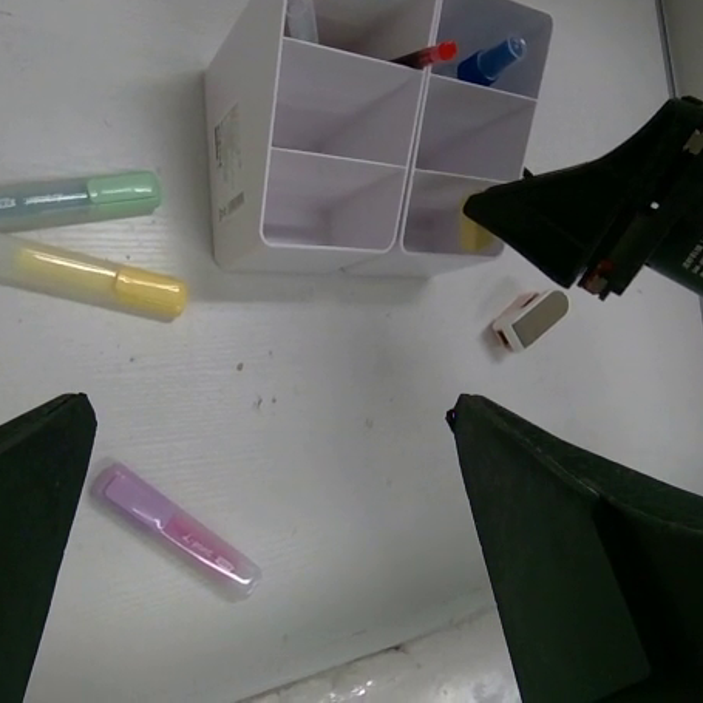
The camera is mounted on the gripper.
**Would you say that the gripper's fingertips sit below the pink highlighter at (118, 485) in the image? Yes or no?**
No

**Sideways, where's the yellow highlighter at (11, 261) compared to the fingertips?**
14.9 cm to the left

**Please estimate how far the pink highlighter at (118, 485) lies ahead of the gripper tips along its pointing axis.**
6.9 cm

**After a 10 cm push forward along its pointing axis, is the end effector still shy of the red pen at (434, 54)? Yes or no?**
Yes

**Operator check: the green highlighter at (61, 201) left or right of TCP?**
Left

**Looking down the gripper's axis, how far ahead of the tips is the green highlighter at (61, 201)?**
19.4 cm

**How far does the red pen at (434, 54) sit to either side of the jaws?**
8.3 cm to the right

